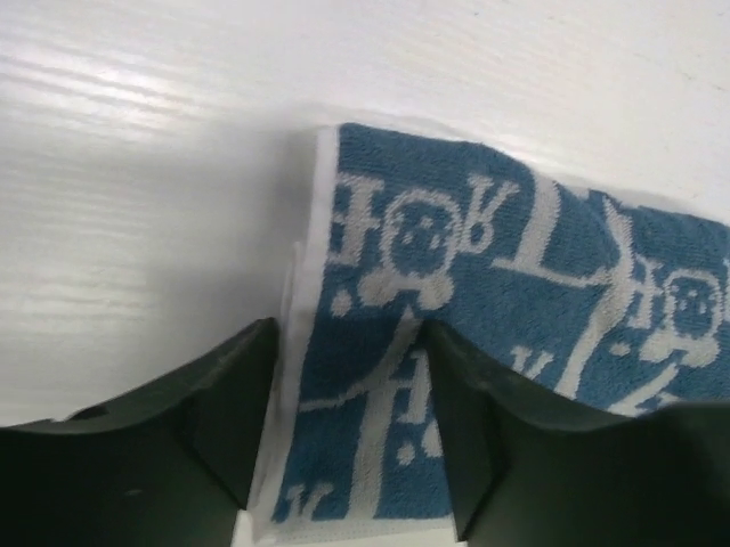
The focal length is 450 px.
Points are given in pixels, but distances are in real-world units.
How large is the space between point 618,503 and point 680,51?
187 millimetres

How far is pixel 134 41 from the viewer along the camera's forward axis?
0.384 feet

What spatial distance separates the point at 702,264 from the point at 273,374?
0.526ft

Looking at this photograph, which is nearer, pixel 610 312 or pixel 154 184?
pixel 154 184

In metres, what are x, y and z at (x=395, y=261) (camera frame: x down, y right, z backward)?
(-0.005, 0.008, -0.132)

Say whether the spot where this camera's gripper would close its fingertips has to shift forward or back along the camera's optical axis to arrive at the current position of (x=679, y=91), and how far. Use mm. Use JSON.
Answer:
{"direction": "forward", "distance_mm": 20}

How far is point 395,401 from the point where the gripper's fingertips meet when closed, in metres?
0.03

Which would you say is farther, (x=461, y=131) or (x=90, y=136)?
(x=461, y=131)

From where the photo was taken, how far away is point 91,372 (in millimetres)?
135

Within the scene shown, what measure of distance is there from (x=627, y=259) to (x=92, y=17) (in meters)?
0.18

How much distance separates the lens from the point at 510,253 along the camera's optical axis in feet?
0.47

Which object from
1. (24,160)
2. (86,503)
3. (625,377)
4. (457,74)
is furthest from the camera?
(625,377)

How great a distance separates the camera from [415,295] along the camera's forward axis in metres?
0.14

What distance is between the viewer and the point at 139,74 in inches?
4.70

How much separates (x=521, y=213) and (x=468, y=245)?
0.02 m

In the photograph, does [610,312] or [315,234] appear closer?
[315,234]

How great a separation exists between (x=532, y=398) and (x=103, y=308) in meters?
0.12

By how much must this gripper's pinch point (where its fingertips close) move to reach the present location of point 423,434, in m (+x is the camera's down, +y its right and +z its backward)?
(0.039, 0.026, -0.009)

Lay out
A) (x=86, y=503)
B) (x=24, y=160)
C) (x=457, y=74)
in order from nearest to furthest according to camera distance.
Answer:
(x=86, y=503) → (x=24, y=160) → (x=457, y=74)

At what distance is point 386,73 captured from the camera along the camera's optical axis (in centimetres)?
13.8

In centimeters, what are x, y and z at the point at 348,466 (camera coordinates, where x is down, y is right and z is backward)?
(6.3, -0.7, -15.1)

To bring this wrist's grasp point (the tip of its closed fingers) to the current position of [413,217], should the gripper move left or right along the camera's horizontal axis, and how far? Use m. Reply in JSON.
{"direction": "right", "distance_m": 0.019}

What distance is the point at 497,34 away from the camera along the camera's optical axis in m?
0.14

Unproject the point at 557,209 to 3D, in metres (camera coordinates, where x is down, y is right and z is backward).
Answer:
(-0.023, 0.061, -0.143)

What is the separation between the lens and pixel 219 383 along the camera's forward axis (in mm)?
94

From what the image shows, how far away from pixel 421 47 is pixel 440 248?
6.4 centimetres

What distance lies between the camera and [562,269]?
0.15 m
